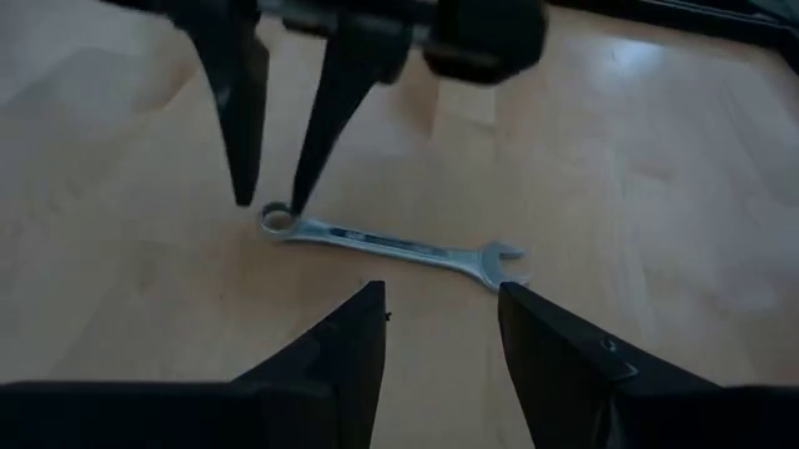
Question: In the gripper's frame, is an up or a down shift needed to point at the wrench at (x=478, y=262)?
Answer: For pointing at the wrench at (x=478, y=262), the required vertical shift in the gripper's frame is down.

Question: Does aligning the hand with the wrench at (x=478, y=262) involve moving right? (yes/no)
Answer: yes

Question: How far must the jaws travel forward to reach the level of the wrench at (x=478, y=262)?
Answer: Measured along the approach axis, the fingertips are short of the wrench at (x=478, y=262) by 0.098 meters.

